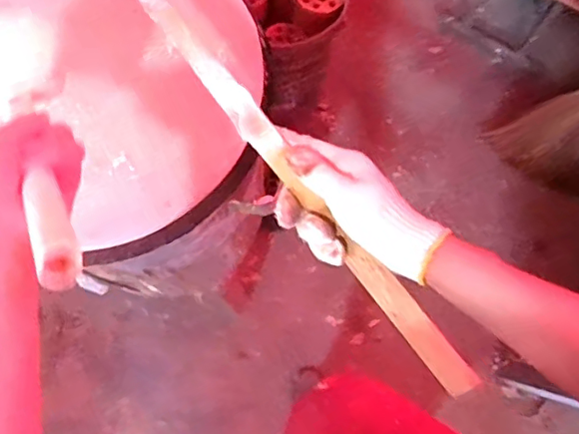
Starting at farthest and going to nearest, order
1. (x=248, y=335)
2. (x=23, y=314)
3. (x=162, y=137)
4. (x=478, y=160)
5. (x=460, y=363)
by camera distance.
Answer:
(x=478, y=160), (x=248, y=335), (x=162, y=137), (x=460, y=363), (x=23, y=314)

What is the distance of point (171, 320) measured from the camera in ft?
4.30

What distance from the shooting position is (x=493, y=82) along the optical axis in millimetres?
1431

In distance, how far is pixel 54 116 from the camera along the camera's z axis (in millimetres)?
562

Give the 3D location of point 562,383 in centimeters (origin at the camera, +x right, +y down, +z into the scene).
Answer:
(18.7, 11.4, 41.5)

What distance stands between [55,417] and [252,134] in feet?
3.36

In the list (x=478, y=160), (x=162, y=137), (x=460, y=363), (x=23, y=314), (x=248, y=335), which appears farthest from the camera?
(x=478, y=160)

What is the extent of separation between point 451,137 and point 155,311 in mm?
856

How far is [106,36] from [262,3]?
642mm

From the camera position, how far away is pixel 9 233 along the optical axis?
291 mm

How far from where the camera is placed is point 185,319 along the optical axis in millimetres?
1315

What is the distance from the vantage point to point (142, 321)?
51.51 inches

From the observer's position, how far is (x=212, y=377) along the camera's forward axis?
1.30 metres

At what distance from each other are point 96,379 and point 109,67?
90.9 centimetres

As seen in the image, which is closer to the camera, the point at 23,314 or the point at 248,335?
the point at 23,314

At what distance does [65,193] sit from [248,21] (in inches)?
13.58

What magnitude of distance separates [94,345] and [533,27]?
1.34m

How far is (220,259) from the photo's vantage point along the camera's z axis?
883 millimetres

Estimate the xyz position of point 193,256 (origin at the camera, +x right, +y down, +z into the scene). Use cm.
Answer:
(-13.0, 5.2, 74.4)

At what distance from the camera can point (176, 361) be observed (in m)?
1.30

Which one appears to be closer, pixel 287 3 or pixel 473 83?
pixel 287 3

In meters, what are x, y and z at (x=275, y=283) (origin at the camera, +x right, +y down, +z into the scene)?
(-0.038, 0.154, 1.332)

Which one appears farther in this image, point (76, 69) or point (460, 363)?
point (76, 69)
